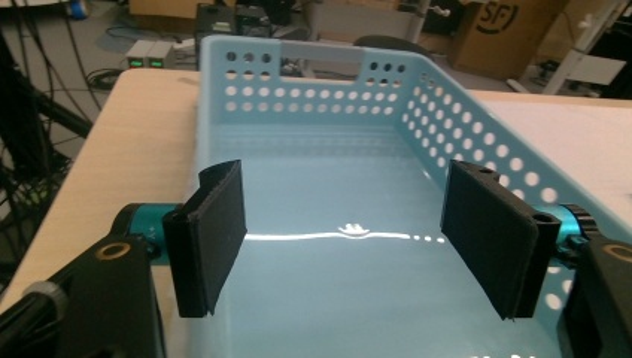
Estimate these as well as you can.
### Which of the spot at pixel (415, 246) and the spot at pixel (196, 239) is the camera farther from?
the spot at pixel (415, 246)

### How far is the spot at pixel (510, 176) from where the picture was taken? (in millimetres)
about 231 mm

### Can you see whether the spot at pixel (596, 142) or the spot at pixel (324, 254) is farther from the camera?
the spot at pixel (596, 142)

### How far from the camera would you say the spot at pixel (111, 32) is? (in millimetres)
about 2004 mm

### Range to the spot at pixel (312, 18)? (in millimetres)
about 1670 mm

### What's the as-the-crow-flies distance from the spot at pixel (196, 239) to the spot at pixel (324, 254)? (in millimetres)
about 167 mm

